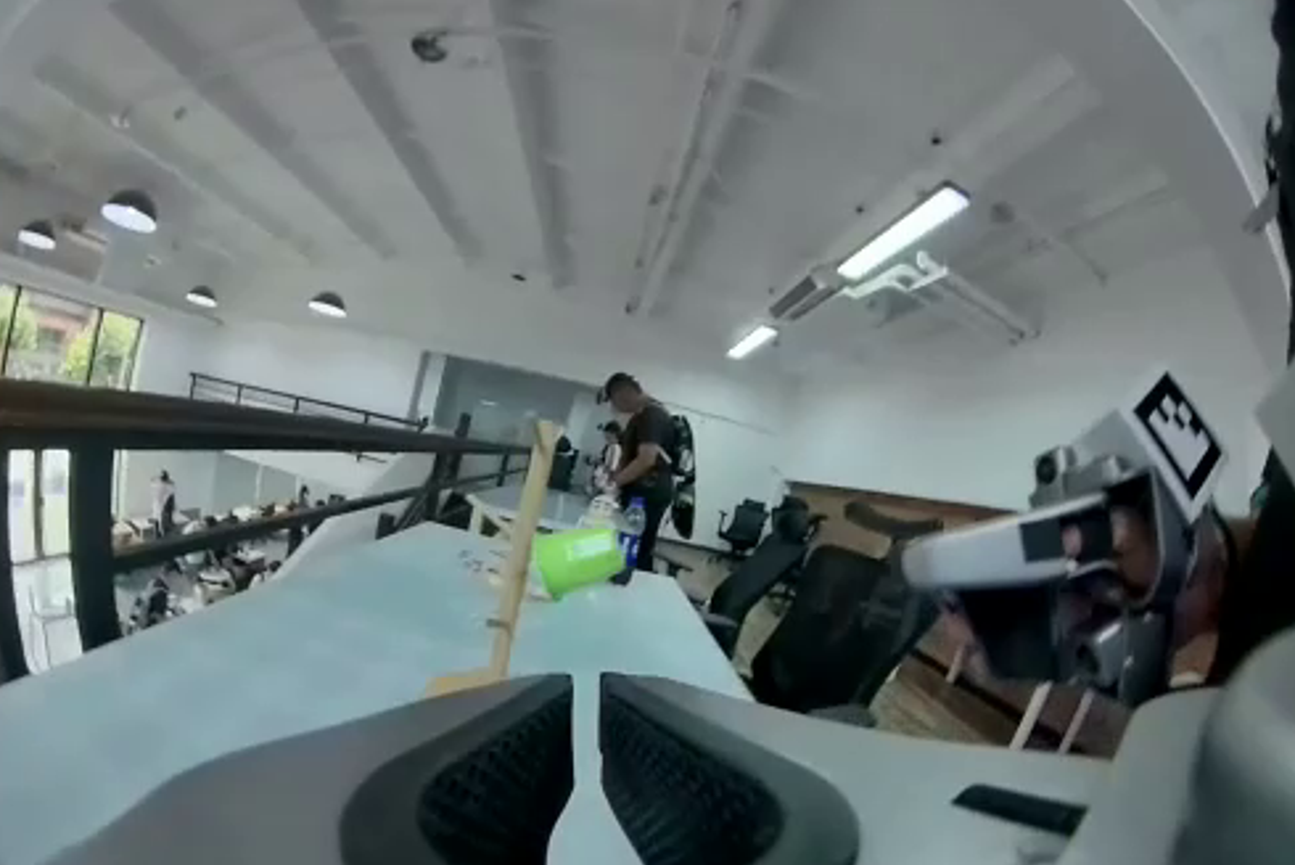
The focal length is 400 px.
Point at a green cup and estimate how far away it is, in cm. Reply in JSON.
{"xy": [574, 559], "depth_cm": 38.2}
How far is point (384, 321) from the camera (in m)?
5.626
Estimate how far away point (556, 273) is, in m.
5.482
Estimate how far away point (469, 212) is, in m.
4.568
